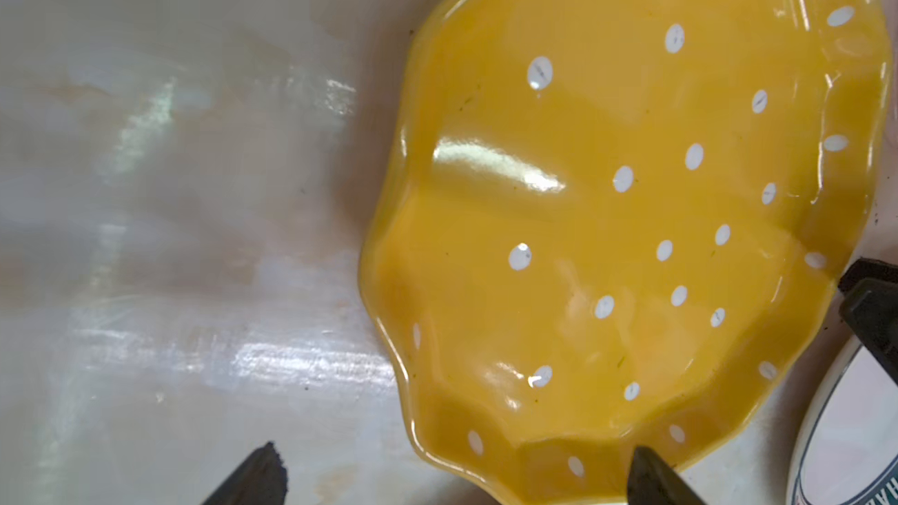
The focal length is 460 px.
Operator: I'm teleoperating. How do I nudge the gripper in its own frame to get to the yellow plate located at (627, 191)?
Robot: right: 0.058 metres, up: 0.024 metres and forward: 0.075 metres
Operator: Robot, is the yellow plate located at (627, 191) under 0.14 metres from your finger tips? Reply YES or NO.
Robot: YES
